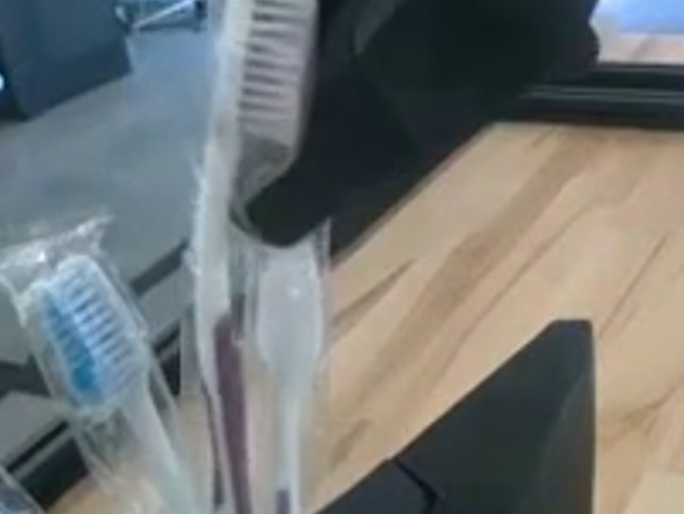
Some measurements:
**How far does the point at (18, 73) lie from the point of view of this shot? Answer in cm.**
377.8

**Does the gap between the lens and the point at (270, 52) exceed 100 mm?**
Yes.

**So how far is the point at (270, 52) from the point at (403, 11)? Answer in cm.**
2.7

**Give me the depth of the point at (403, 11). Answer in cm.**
21.7

